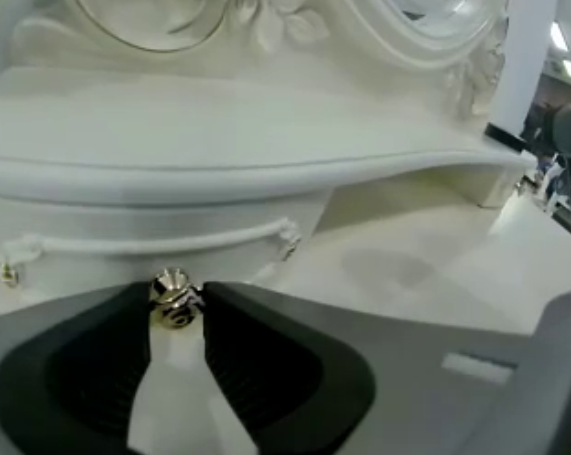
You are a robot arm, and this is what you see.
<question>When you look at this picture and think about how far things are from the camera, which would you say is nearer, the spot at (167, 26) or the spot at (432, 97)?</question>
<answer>the spot at (167, 26)</answer>
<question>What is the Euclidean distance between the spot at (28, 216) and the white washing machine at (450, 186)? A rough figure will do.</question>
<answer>no white washing machine in view</answer>
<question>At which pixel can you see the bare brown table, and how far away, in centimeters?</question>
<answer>no bare brown table in this image</answer>
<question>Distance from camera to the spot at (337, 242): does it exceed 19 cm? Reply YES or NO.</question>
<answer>YES</answer>
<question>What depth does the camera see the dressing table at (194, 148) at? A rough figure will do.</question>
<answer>10 cm</answer>
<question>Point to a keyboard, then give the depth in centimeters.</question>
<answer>not in frame</answer>
